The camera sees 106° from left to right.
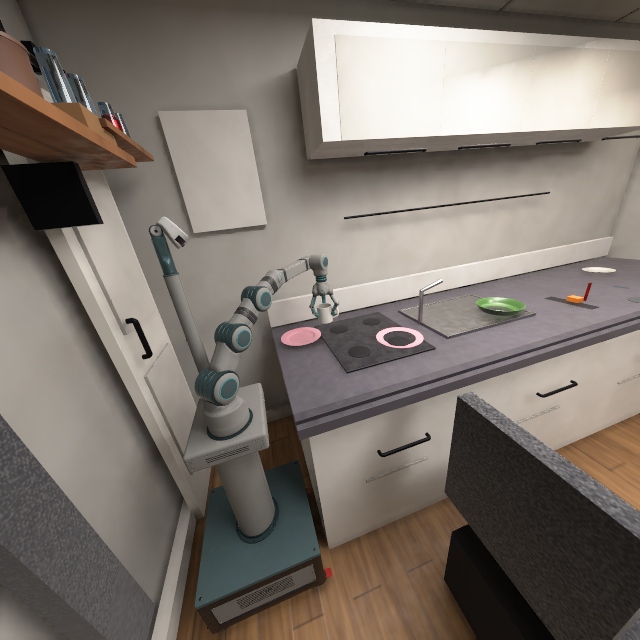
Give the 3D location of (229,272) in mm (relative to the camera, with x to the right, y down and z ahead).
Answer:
(-618, -324, 1638)

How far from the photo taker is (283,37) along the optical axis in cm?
130.7

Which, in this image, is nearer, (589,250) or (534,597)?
(534,597)

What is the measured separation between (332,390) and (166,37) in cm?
189.4

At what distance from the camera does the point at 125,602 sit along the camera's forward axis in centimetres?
79.1

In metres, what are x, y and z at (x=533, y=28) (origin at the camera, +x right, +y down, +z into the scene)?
(1.466, -2.002, 1.648)

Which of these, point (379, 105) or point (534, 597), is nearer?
point (534, 597)

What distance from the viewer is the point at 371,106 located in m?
1.222

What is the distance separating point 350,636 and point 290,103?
2.633 metres

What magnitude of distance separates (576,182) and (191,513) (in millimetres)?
4015

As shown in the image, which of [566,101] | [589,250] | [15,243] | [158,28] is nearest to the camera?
[15,243]

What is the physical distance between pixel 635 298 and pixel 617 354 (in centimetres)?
45.6

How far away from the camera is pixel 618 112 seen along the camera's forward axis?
164.9 cm

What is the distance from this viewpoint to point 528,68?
54.20 inches

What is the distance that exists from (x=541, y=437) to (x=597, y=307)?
2.859 ft

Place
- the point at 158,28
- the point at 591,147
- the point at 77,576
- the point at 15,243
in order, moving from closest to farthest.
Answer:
the point at 77,576 < the point at 15,243 < the point at 158,28 < the point at 591,147

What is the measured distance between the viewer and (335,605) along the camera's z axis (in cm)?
107.3

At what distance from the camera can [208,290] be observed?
1640 mm

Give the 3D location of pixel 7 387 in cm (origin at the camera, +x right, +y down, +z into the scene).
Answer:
(-88.1, 19.0, 67.7)

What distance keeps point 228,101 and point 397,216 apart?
50.49 inches

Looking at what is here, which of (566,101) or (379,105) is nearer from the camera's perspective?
(379,105)

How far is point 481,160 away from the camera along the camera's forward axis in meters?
1.872

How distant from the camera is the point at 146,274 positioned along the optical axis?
1.506 meters
